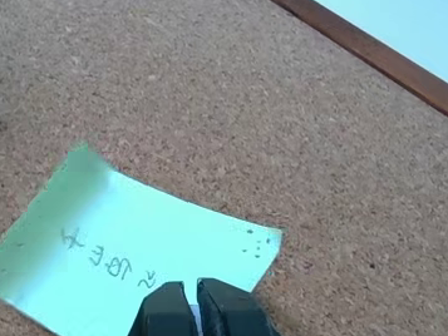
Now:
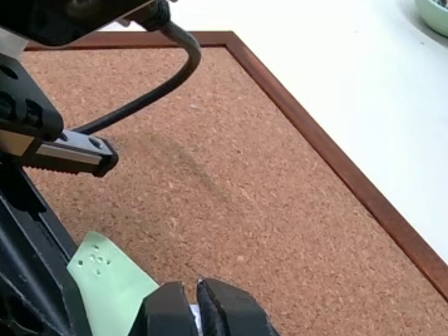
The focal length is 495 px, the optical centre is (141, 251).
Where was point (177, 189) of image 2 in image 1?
[75, 32]
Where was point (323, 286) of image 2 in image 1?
[244, 84]
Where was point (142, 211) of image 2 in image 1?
[40, 57]
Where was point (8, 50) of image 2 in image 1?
out of view
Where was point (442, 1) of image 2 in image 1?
out of view
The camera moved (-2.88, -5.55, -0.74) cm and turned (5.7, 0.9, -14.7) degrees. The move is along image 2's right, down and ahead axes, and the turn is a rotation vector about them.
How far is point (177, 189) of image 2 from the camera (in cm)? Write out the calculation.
In image 1: (75, 32)
Lens distortion: small
Corrected for the turn = (75, 32) rotated by (-5.7, -0.9, 14.7) degrees = (119, 78)
Shift in y = 78 - 189 = -111 px
Pixels from centre = 78 - 251 = -173 px
Depth = (focal length * move down - pixels from centre * move ahead) / shift = (495 * (-5.55) - (-173) * (-0.74)) / (-111) = (-2747.25 - 128.02) / (-111) = -2875.27 / (-111) = 25.9 cm
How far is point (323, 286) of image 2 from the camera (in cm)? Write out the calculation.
In image 1: (244, 84)
Lens distortion: small
Corrected for the turn = (244, 84) rotated by (-5.7, -0.9, 14.7) degrees = (265, 167)
Shift in y = 167 - 286 = -119 px
Pixels from centre = 167 - 251 = -84 px
Depth = (focal length * move down - pixels from centre * move ahead) / shift = (495 * (-5.55) - (-84) * (-0.74)) / (-119) = (-2747.25 - 62.16) / (-119) = -2809.41 / (-119) = 23.6 cm
